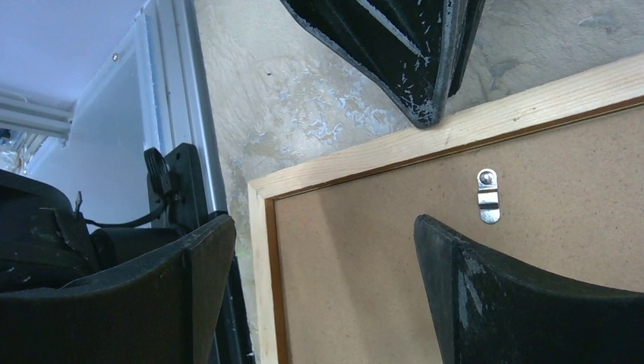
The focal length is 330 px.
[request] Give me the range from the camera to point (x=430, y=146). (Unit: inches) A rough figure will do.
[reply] It's 6 in away.
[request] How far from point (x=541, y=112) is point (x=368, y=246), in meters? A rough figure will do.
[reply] The distance is about 0.09 m.
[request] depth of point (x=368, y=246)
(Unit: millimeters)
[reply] Estimated at 168 mm.
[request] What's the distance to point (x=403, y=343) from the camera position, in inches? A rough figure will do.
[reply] Estimated at 6 in.
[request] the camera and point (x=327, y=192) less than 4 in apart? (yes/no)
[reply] No.
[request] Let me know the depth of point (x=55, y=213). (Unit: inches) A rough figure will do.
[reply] Estimated at 7 in.
